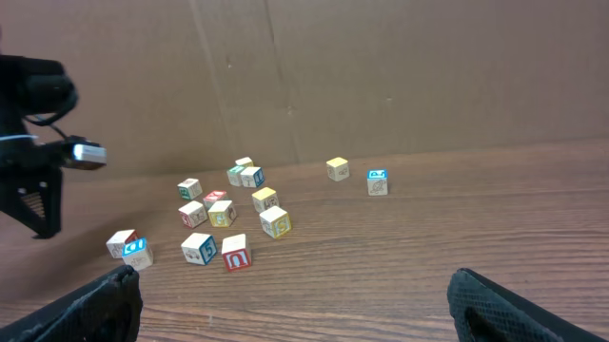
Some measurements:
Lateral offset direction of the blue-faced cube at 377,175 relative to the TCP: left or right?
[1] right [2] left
1
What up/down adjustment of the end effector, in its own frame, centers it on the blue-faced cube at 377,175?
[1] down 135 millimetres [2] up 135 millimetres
1
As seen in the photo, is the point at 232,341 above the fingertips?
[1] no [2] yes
1
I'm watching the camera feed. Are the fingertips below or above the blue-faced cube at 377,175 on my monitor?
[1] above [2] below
2
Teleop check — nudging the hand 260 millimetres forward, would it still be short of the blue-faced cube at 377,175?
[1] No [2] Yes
2
